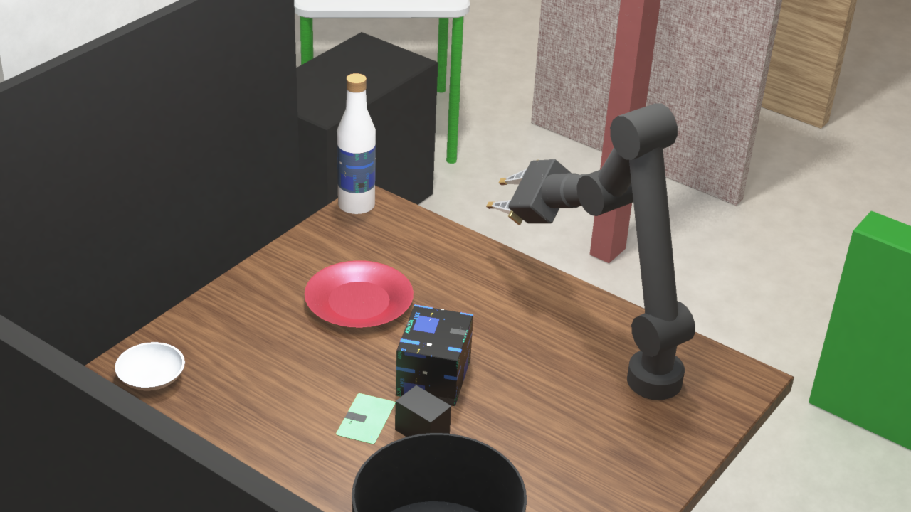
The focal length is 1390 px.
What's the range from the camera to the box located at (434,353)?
183cm.

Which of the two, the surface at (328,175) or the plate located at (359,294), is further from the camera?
The surface at (328,175).

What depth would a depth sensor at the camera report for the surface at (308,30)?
345cm.

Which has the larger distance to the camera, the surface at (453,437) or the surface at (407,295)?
The surface at (407,295).

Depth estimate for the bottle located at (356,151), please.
216cm.

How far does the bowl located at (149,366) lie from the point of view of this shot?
191cm.

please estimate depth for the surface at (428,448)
167cm.

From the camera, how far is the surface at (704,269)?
337cm.

